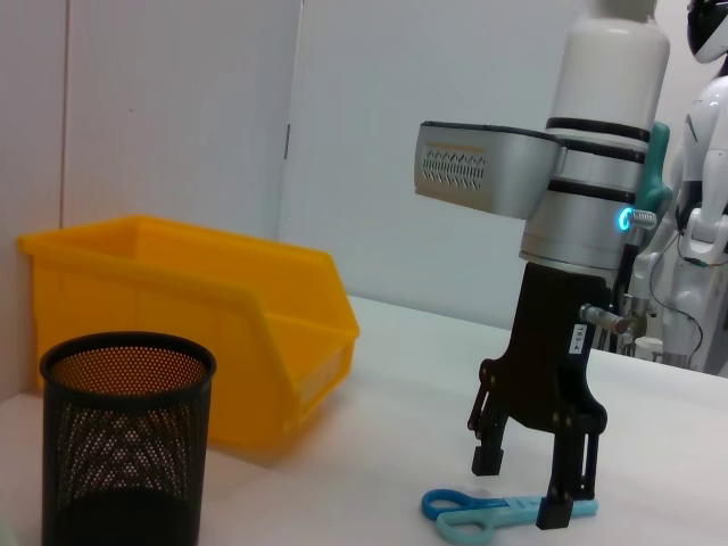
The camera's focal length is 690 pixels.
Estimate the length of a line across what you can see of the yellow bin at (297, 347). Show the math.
Physical span ≈ 24.0 cm
Edges: (34, 300), (350, 364)
Span in the image = √((350 - 34)² + (364 - 300)²) = 322 px
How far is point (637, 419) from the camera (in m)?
0.627
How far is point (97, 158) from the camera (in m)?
0.551
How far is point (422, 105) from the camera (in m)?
0.824
